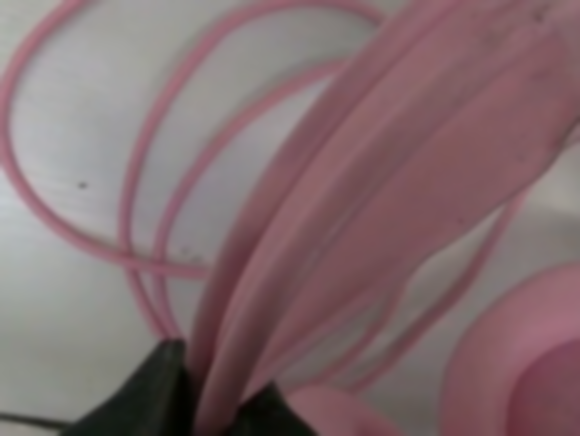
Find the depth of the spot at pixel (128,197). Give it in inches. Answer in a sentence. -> The spot at pixel (128,197) lies at roughly 9.6 inches from the camera.
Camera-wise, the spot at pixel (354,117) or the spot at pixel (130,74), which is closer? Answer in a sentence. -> Of the spot at pixel (354,117) and the spot at pixel (130,74), the camera is closer to the spot at pixel (354,117).
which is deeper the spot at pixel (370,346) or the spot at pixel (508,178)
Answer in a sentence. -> Of the spot at pixel (370,346) and the spot at pixel (508,178), the one farther from the camera is the spot at pixel (370,346).
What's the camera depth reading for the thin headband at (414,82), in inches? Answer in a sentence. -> From the viewpoint of this photo, the thin headband at (414,82) is 3.7 inches away.
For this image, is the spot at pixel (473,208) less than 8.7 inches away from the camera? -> yes
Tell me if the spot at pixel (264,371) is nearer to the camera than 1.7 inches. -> no
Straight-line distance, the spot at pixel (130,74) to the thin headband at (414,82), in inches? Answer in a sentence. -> distance from the spot at pixel (130,74) to the thin headband at (414,82) is roughly 6.2 inches
